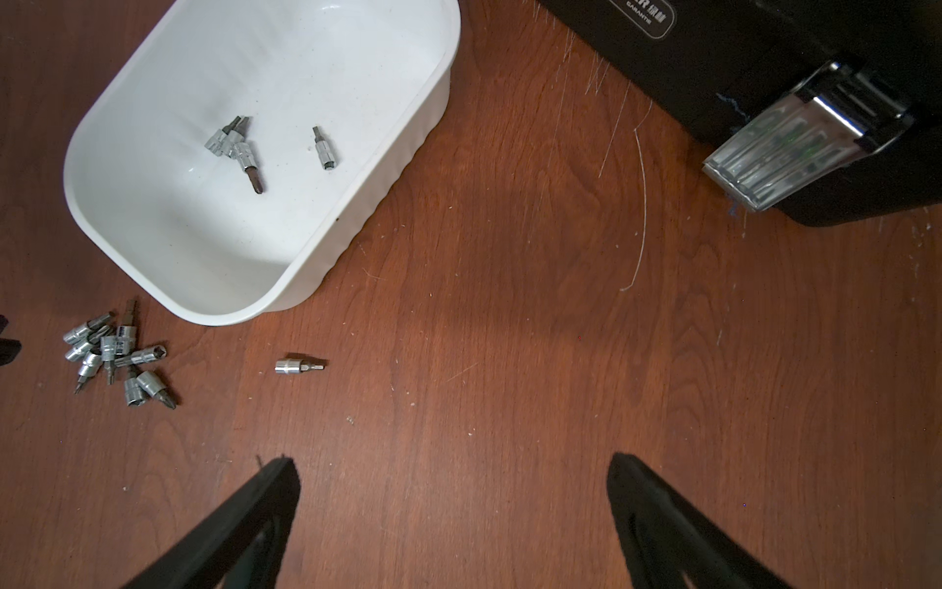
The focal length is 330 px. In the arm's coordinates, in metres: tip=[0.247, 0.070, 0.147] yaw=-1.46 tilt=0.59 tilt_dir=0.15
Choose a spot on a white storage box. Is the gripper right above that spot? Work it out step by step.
White storage box: at (230, 254)
Spot straight below the gripper: (465, 394)
Offset right in the picture ≈ -0.176 m
Offset up in the picture ≈ 0.094 m
Picture right, in the arm's axes = (cos(yaw), sin(yaw)) = (cos(-1.46), sin(-1.46)) = (0.111, -0.994)
Picture up, in the arm's axes = (-sin(yaw), cos(yaw)) = (0.994, 0.111)
Move = offset right × picture right + offset up × picture up = -0.176 × (0.111, -0.994) + 0.094 × (0.994, 0.111) = (0.074, 0.185) m
Target = tip + move = (0.247, 0.070) + (0.074, 0.185) = (0.321, 0.255) m
Length of the move = √(0.074² + 0.185²) = 0.199 m
Lined up (within 0.02 m)? 0.199 ≥ 0.02, so no
